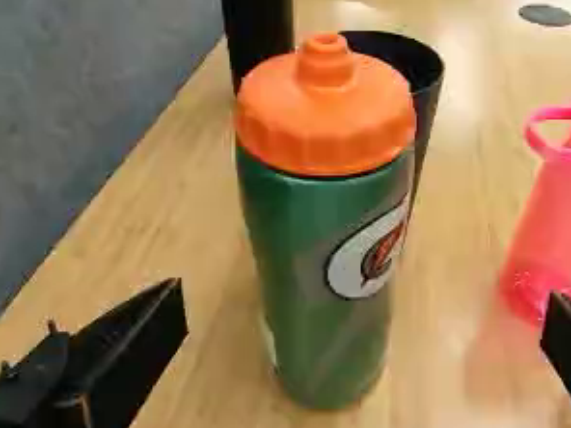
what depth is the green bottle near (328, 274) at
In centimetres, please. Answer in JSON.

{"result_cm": 19.5}

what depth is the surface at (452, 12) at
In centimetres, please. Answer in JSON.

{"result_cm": 71.9}

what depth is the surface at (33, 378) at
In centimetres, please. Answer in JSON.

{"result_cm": 13.0}

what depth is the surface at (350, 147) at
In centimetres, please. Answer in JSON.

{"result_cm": 15.7}

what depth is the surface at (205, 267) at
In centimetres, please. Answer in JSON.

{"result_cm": 38.4}

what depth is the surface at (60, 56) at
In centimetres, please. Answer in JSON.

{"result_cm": 42.5}

